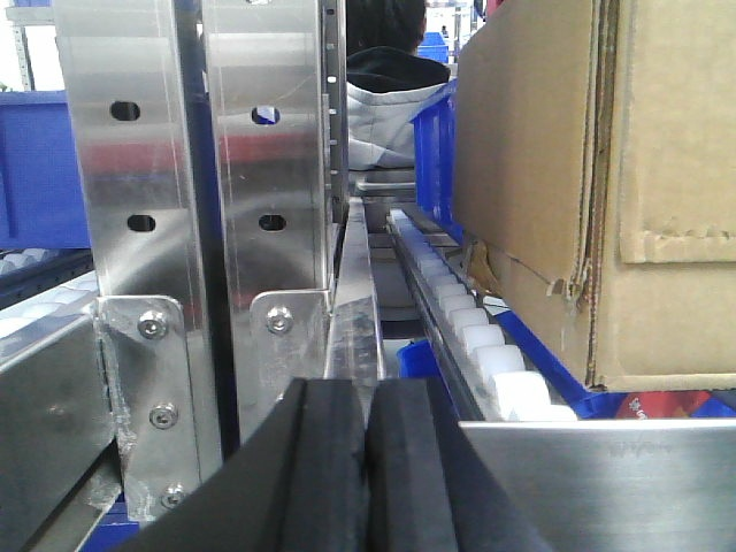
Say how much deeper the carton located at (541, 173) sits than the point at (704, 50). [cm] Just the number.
8.2
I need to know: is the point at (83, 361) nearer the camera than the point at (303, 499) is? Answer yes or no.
no
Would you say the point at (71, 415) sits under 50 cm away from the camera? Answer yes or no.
yes
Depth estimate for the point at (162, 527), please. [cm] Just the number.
6.6
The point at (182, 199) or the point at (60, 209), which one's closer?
point at (182, 199)
